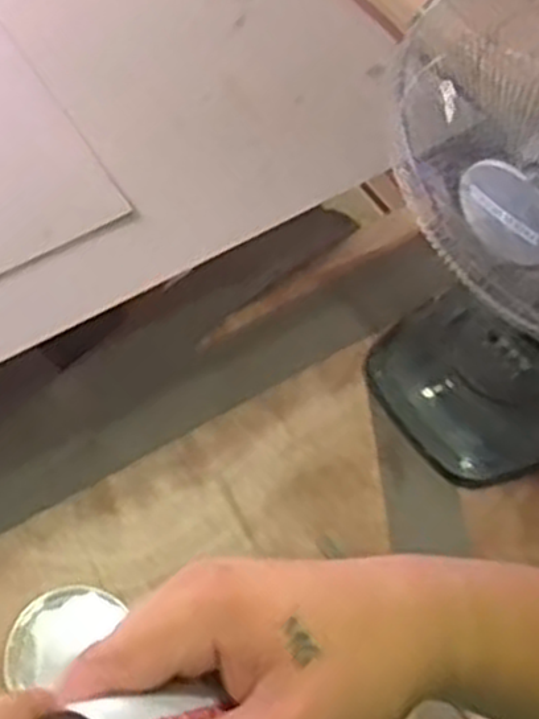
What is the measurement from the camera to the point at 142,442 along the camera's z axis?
1.23 meters

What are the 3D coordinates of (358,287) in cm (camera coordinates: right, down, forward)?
(11.9, -9.9, 134.7)

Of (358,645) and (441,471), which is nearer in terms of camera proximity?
(358,645)

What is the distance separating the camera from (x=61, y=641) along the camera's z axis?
1101mm

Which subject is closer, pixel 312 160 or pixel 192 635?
pixel 192 635

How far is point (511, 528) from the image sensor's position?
1.19m

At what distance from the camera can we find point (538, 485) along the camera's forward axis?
116.9 centimetres

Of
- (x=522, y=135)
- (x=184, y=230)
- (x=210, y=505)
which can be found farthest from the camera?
(x=210, y=505)

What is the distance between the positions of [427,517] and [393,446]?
0.295ft

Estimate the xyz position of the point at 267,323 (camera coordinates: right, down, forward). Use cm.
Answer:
(-0.4, -5.0, 133.1)

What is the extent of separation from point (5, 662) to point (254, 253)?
1.989ft

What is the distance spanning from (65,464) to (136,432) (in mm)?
98

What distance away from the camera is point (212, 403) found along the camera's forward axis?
1.29 metres

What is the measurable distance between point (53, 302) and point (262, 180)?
0.920 ft

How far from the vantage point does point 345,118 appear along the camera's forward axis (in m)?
1.16

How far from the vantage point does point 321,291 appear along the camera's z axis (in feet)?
4.43

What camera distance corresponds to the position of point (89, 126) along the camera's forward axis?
1134 mm

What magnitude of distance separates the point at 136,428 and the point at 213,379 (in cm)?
12.7

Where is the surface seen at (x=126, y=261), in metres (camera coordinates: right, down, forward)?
(-0.156, -0.107, 1.056)

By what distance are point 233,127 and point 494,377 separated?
0.44 m

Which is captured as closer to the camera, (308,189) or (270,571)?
(270,571)

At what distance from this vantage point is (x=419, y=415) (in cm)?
122.7

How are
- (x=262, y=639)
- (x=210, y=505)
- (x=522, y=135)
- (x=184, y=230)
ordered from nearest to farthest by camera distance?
(x=262, y=639), (x=522, y=135), (x=184, y=230), (x=210, y=505)
